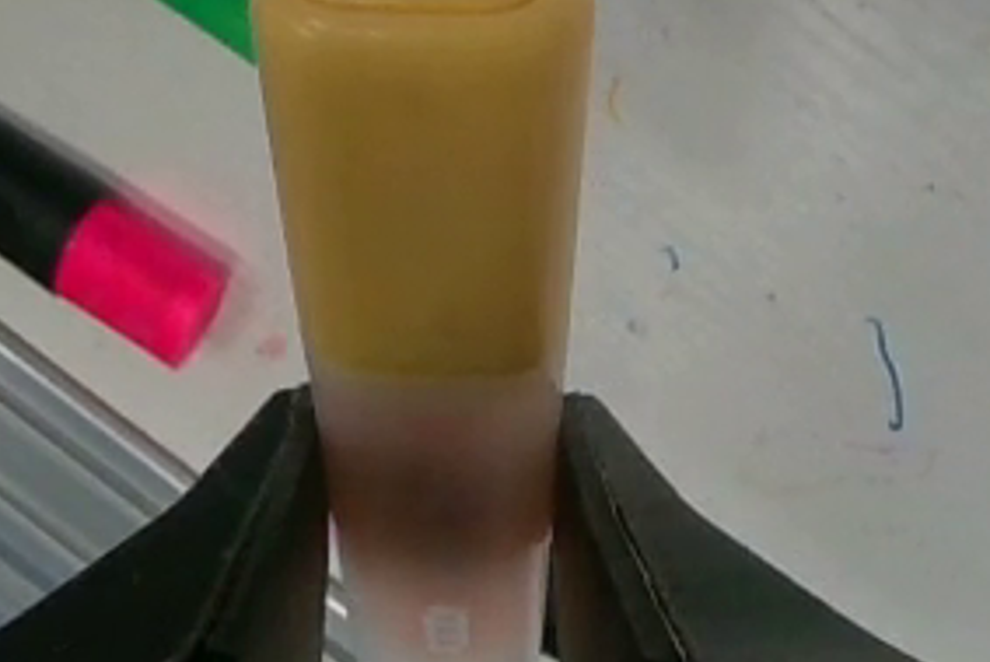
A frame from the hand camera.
The small red cap seen at (127, 267) — real length (cm)? No need to be exact. Answer in a sentence. -> I'd put the small red cap seen at (127, 267) at 3 centimetres.
For a 4.7 centimetres opening, is the small red cap seen at (127, 267) narrow enough? Return a boolean. -> true
Depth reading at the small red cap seen at (127, 267) (cm)? No need to be exact. Tell me briefly. -> Depth: 29 centimetres.
